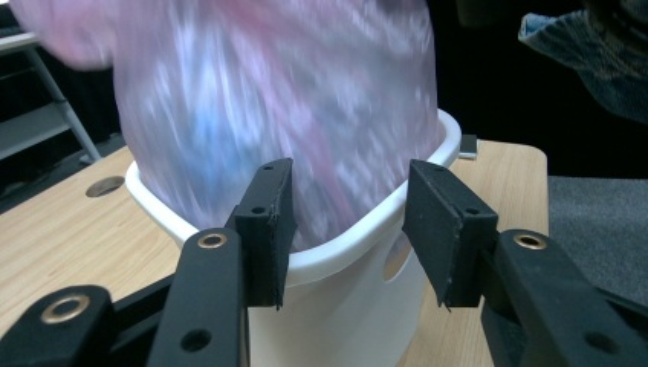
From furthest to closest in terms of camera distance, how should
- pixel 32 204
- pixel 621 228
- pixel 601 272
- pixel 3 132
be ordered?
pixel 3 132 → pixel 621 228 → pixel 601 272 → pixel 32 204

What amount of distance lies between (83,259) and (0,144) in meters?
1.909

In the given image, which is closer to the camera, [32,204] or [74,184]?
[32,204]

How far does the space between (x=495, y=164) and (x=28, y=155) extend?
242.2 centimetres

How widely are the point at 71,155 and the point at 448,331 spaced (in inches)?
100.08

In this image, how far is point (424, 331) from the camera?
9.18 inches

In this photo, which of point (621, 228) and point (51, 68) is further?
point (51, 68)

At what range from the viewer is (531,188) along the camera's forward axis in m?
0.343

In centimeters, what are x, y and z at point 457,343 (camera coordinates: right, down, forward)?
(9.1, 10.8, 22.4)

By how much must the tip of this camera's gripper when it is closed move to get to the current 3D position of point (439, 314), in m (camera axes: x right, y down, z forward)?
(0.075, 0.088, 0.129)

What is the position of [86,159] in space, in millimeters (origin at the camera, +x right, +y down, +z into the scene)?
(-1448, -147, 2003)

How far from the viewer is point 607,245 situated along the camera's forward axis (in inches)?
41.35

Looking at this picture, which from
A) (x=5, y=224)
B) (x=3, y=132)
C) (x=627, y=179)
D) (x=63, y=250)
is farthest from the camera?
(x=3, y=132)

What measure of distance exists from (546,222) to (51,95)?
2276 millimetres

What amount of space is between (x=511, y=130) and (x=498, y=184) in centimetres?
119.7

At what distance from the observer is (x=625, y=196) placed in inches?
47.99

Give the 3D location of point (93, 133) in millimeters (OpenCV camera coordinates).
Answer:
(-1526, -332, 2182)

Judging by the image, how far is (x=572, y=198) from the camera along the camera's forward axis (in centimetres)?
124.7

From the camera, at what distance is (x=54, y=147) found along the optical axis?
1.994 m

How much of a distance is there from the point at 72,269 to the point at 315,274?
0.347 metres

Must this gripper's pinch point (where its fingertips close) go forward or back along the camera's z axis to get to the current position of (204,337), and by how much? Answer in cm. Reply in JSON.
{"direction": "back", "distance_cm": 6.8}

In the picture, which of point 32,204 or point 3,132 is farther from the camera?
point 3,132

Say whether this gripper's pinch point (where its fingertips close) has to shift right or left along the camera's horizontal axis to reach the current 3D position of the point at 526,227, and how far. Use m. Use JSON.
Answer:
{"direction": "right", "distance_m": 0.175}

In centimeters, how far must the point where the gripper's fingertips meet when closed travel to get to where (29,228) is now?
45.9

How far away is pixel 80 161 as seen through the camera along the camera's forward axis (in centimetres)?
203.1

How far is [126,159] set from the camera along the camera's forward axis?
1.676ft

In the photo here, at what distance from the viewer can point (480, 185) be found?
0.358 m
